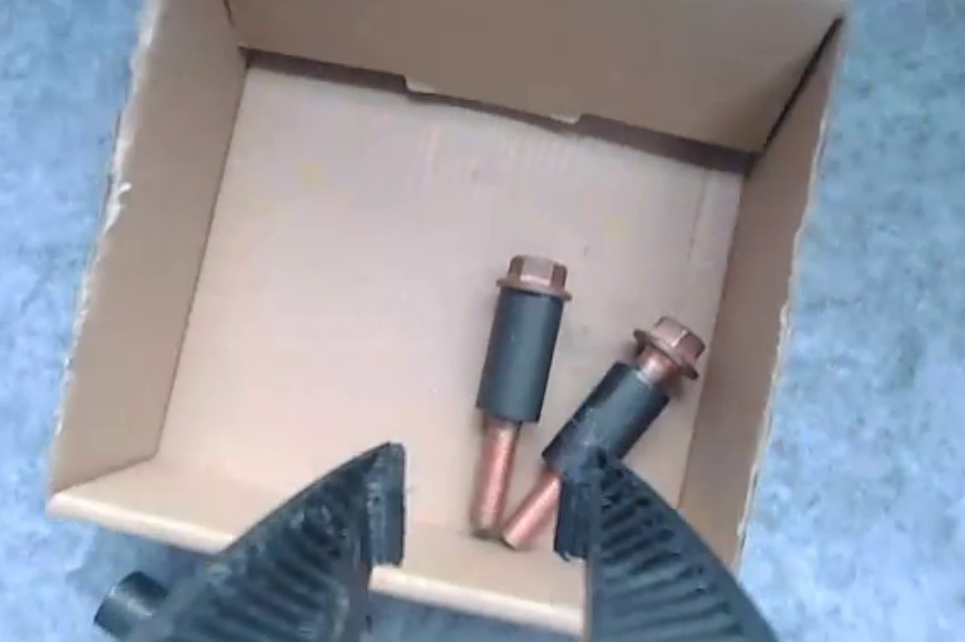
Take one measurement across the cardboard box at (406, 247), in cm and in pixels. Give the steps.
True size ≈ 15.5 cm
Edge pixels: (109, 188), (787, 323)
Apparent size = √((787 - 109)² + (323 - 188)²) = 691 px
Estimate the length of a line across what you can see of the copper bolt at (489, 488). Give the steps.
True size ≈ 3.4 cm
Edge pixels: (480, 536), (504, 420)
Apparent size = √((504 - 480)² + (536 - 420)²) = 118 px
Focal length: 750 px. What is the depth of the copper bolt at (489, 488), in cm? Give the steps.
Distance from the camera = focal length × true size / apparent size = 750 × 3.4 / 118 = 21.6 cm
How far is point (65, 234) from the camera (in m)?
0.23
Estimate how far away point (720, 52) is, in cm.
18.1
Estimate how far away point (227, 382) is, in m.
0.22
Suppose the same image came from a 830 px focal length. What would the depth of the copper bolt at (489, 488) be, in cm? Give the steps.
Distance from the camera = focal length × true size / apparent size = 830 × 3.4 / 118 = 23.9 cm
